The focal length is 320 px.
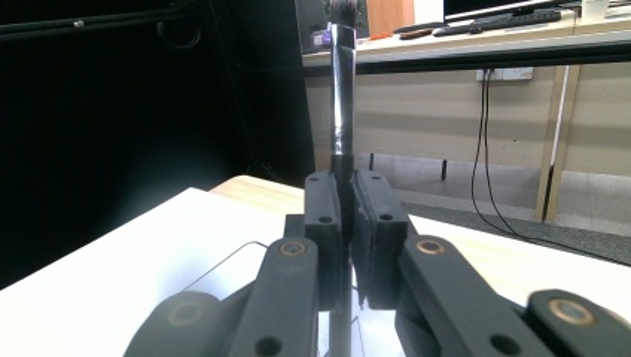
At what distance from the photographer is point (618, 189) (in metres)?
1.407

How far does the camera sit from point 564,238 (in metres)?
1.223

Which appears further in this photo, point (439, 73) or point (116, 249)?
point (439, 73)

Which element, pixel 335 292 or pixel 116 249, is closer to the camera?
pixel 335 292

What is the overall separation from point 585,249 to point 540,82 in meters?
0.625

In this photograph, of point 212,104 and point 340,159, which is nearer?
point 340,159

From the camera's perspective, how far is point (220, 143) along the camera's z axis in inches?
59.60

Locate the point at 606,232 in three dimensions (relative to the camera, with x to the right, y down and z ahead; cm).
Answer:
(109.6, 20.7, 120.7)

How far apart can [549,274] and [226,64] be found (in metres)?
1.336

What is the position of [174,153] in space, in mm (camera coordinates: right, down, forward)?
(-576, -98, 1329)

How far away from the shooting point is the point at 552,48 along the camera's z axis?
74.4 cm

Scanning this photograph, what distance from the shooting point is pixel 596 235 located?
1208 mm

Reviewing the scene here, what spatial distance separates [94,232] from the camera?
1.107 meters

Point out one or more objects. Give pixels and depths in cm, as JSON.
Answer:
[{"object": "slim black brush", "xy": [341, 97], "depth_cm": 9.4}]

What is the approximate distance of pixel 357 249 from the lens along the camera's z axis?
3.51 inches

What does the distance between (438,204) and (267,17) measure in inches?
44.59

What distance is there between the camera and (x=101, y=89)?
1.091 m

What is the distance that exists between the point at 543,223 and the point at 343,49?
60.88 inches
